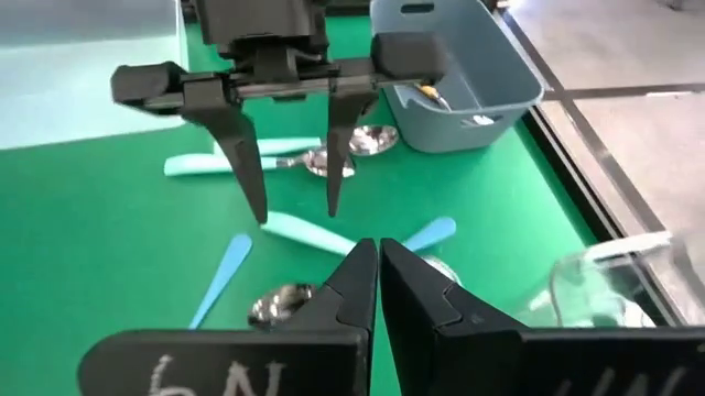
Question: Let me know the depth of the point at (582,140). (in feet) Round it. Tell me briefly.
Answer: The depth is 5 ft.

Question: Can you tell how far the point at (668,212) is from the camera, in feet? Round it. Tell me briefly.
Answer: Roughly 5 ft from the viewpoint.

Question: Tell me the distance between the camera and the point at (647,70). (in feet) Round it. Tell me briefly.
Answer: The point at (647,70) sits about 6 ft away.

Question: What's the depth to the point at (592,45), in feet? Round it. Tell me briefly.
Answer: The point at (592,45) sits about 7 ft away.

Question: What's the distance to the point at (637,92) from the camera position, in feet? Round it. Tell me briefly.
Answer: It's about 6 ft away.

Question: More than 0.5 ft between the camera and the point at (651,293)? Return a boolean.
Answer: True

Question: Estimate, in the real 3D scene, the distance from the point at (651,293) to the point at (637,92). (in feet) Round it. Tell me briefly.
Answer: roughly 7 ft

